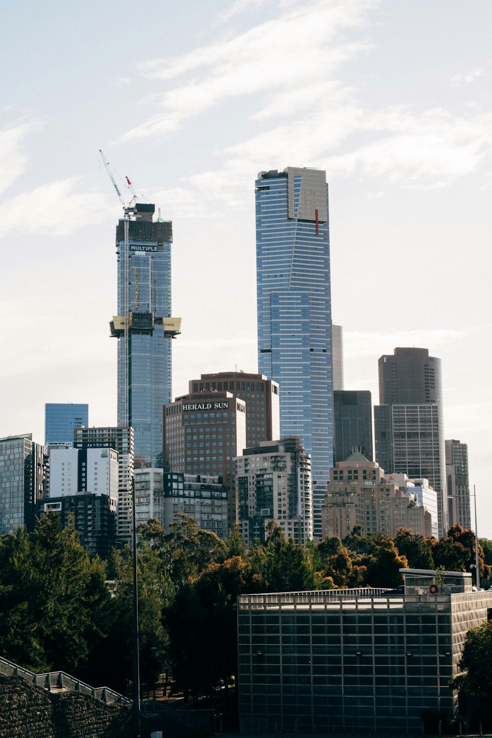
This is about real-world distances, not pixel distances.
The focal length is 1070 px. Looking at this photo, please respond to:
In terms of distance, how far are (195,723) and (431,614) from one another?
17.3 meters

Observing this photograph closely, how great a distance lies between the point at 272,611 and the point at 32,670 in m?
17.2

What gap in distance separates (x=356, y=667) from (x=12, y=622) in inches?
985

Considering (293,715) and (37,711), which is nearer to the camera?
(37,711)

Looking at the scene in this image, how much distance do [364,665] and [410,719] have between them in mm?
4525

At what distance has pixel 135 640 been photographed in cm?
6183

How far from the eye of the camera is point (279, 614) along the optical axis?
73020 millimetres

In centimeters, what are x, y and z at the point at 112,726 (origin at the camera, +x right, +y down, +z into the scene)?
(-793, 2118, 6289)

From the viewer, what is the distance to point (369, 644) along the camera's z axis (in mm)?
70970

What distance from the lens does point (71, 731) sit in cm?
5931

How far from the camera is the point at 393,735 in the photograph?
69.5m

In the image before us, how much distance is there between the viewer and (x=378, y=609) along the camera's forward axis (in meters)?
71.2

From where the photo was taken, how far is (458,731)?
2684 inches

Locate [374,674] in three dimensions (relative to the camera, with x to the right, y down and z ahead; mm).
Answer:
(8524, 20244, 70638)

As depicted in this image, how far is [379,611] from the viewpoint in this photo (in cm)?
7113

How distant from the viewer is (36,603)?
258 ft

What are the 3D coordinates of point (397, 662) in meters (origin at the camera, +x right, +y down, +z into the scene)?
(9.98, 19.41, 70.42)

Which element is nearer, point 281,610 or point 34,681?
point 34,681

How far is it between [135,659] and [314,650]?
15.8 metres

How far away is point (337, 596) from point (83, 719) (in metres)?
20.3
